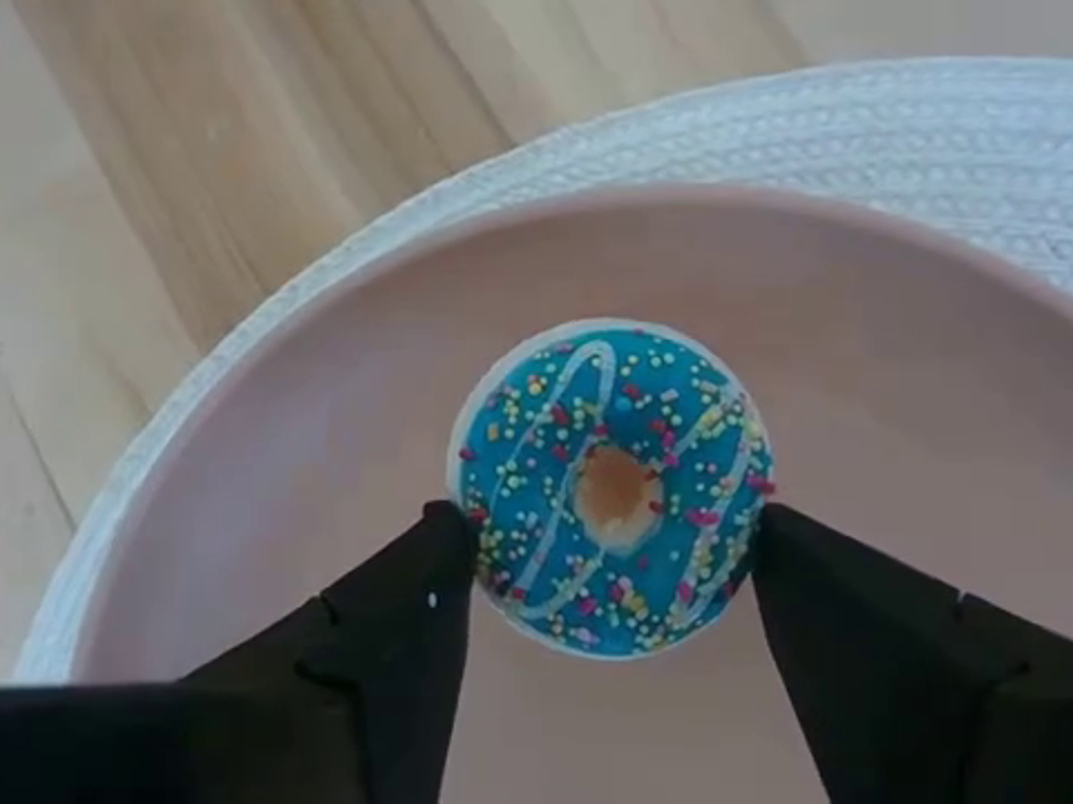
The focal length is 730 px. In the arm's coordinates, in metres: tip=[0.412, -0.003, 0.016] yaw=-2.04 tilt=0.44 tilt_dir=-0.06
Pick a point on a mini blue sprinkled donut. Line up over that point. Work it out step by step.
Mini blue sprinkled donut: at (609, 490)
Spot straight below the gripper: (606, 533)
Offset right in the image ≈ 0.001 m
Offset up in the image ≈ 0.007 m
Image right, in the arm's axes = (cos(yaw), sin(yaw)) = (cos(-2.04), sin(-2.04)) = (-0.452, -0.892)
Image up, in the arm's axes = (-sin(yaw), cos(yaw)) = (0.892, -0.452)
Move = offset right × image right + offset up × image up = 0.001 × (-0.452, -0.892) + 0.007 × (0.892, -0.452) = (0.006, -0.004) m
New position = tip + move = (0.412, -0.003) + (0.006, -0.004) = (0.418, -0.007) m
Distance to move = √(0.006² + (-0.004)²) = 0.007 m
Lined up to begin with (within 0.02 m)? 0.007 < 0.02, so yes
